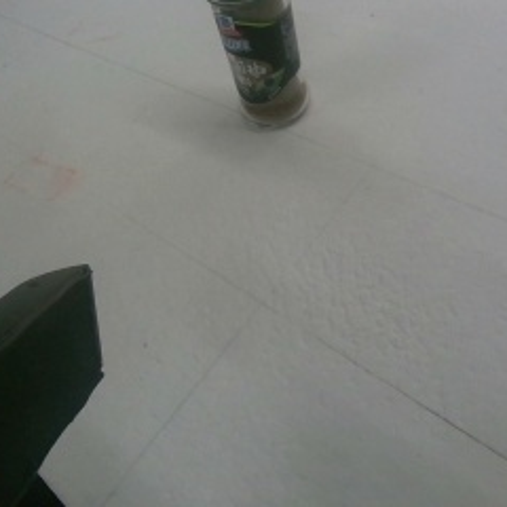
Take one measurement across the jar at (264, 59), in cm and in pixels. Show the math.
Real span ≈ 3.6 cm
Opposite edges: (230, 66), (299, 53)
Span in the image = sqrt((299 - 230)^2 + (66 - 53)^2) = 70 px
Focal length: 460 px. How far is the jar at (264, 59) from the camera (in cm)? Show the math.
Distance from the camera = focal length * real span / span in the image = 460 * 3.6 / 70 = 23.7 cm
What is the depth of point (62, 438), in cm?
18.8
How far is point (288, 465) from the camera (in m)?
0.168
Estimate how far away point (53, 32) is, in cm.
37.0
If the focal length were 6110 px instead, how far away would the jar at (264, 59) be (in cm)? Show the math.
Distance from the camera = focal length * real span / span in the image = 6110 * 3.6 / 70 = 314.2 cm
